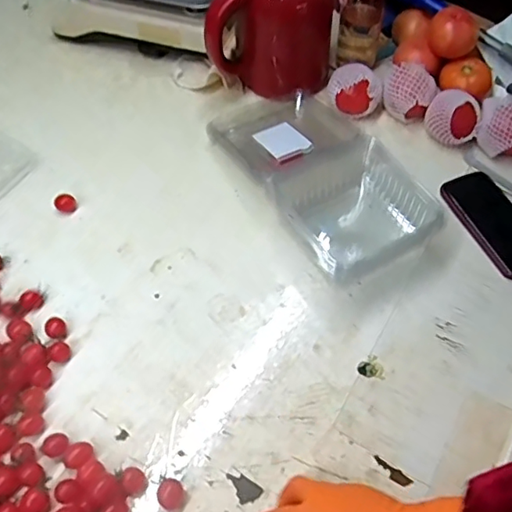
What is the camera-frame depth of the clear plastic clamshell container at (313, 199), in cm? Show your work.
Opposite edges: (261, 101), (396, 257)
Actual span across the view ≈ 29.1 cm
Apparent span = √((396 - 261)² + (257 - 101)²) = 206 px
Focal length ≈ 540 px
Distance = focal length × actual span / apparent span = 540 × 29.1 / 206 = 76.3 cm
